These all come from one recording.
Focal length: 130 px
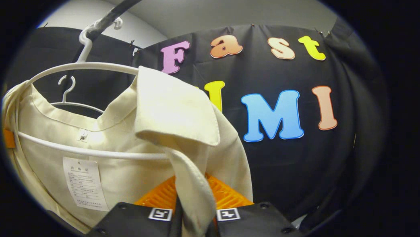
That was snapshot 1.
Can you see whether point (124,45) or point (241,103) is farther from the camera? point (124,45)
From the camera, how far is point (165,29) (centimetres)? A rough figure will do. 188
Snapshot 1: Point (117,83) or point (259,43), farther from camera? point (117,83)
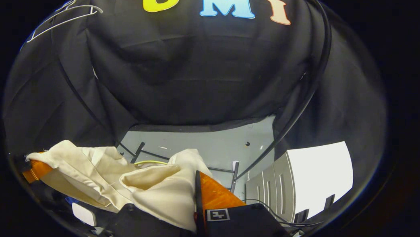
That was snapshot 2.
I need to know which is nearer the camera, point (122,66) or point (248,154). point (122,66)
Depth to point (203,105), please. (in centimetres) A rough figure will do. 119
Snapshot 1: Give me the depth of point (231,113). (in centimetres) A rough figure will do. 79
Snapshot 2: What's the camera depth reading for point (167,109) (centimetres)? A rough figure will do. 125
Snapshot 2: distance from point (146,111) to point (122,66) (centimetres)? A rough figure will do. 63
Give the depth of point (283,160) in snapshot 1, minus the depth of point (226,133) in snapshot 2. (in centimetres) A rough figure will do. -81
